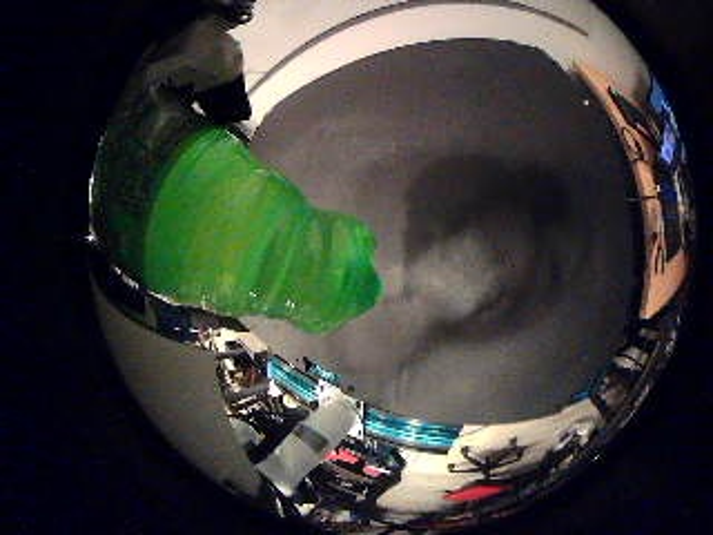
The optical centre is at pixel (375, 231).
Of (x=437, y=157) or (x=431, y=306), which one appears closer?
(x=431, y=306)

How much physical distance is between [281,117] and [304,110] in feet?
0.54

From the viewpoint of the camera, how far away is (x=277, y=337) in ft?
0.99

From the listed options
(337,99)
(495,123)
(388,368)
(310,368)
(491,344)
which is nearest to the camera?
(491,344)

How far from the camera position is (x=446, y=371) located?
18.2cm

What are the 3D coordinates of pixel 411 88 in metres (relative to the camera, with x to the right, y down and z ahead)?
(0.047, -0.313, 0.308)

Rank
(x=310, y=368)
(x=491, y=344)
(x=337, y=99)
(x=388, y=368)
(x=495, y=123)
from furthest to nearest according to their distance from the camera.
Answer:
(x=337, y=99) > (x=310, y=368) > (x=495, y=123) > (x=388, y=368) > (x=491, y=344)

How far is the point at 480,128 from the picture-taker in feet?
0.78

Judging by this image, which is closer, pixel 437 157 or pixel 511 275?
pixel 511 275

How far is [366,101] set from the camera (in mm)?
346

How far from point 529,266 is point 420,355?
7.57 inches

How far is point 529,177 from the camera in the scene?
19.7 cm

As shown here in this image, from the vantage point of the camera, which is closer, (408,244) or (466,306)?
(466,306)

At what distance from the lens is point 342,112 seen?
36.8 cm

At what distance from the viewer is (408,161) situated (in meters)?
0.27

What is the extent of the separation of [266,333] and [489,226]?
21.17 inches

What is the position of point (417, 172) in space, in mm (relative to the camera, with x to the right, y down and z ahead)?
(45, -87, 260)

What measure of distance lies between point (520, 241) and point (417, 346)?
200 mm

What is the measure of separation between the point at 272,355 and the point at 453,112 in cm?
79.2

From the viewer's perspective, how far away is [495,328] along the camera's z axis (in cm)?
17.6

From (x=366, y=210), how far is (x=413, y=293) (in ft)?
0.49

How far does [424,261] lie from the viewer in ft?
0.75

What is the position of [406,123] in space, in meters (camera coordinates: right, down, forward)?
(0.032, -0.198, 0.290)
